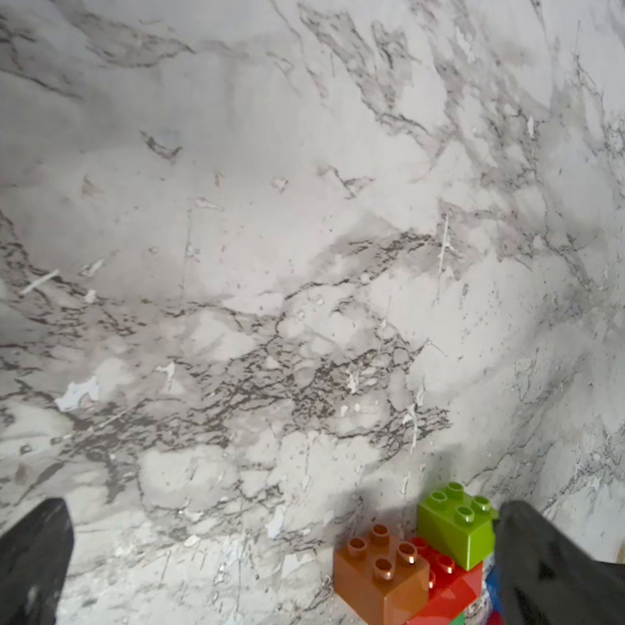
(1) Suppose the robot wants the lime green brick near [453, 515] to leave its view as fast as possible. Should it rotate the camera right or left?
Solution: left
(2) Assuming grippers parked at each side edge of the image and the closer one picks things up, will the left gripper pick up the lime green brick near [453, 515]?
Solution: no
